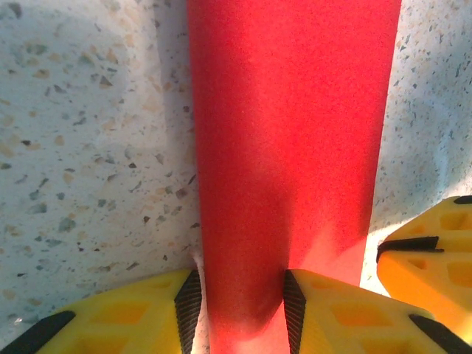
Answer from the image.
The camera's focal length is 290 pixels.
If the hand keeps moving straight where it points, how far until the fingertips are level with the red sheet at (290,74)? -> 1.2 centimeters
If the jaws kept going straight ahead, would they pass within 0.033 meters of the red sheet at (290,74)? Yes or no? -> No
